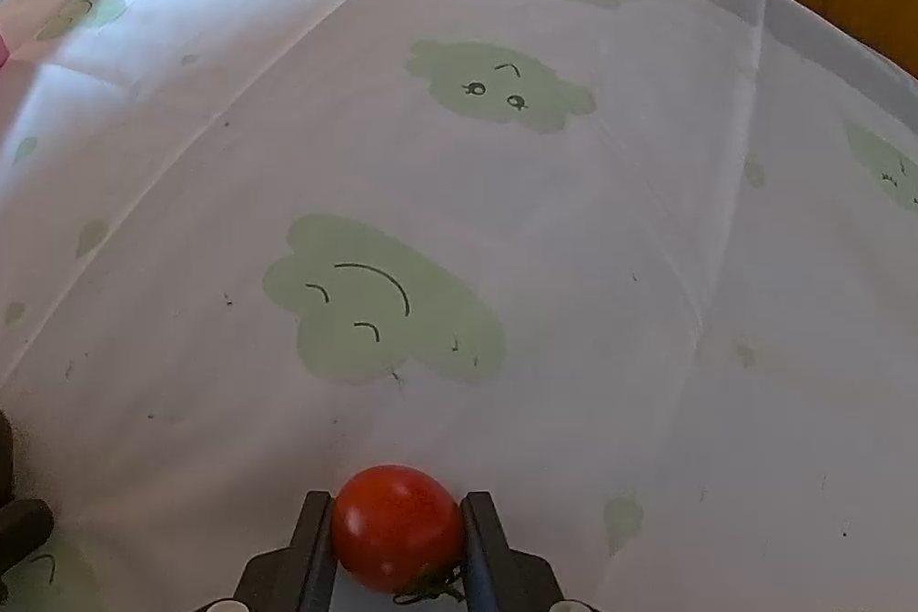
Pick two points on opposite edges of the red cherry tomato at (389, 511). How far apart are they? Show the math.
True span ≈ 2.5 cm
Edges: (372, 468), (419, 585)
Span in pixels = √((419 - 372)² + (585 - 468)²) = 126 px
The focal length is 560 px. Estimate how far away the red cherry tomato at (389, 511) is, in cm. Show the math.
Distance from the camera = focal length · true span / span in pixels = 560 · 2.5 / 126 = 11.1 cm
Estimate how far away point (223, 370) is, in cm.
13.8
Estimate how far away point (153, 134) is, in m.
0.170
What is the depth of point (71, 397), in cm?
13.5
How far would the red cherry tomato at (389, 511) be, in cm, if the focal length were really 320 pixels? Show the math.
Distance from the camera = focal length · true span / span in pixels = 320 · 2.5 / 126 = 6.3 cm
